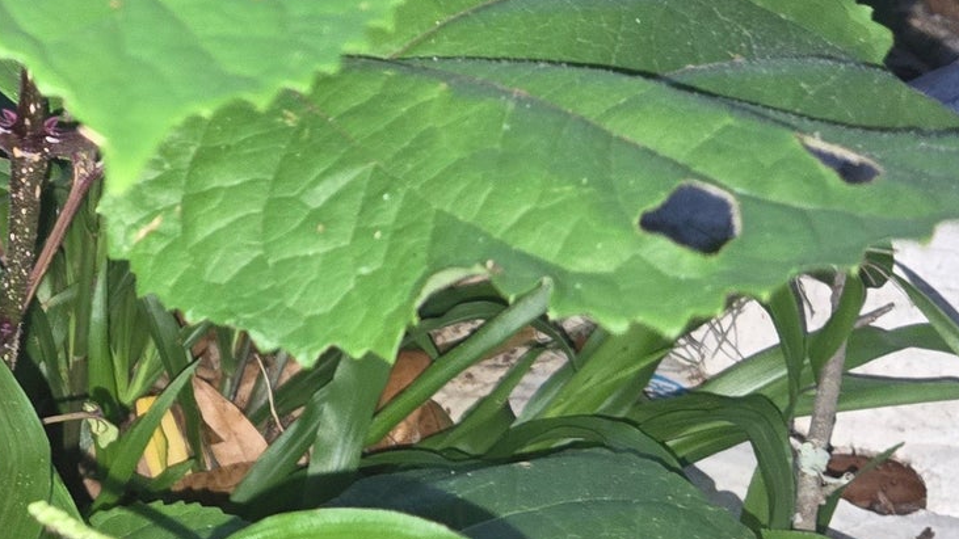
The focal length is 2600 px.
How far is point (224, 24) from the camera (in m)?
0.45
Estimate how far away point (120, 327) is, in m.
0.78
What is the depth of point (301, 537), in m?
0.61
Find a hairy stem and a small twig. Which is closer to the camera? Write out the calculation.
Hairy stem: at (22, 207), depth ≈ 58.5 cm
Small twig: at (816, 451), depth ≈ 75.4 cm
Compare the depths: 58.5 < 75.4
Answer: hairy stem
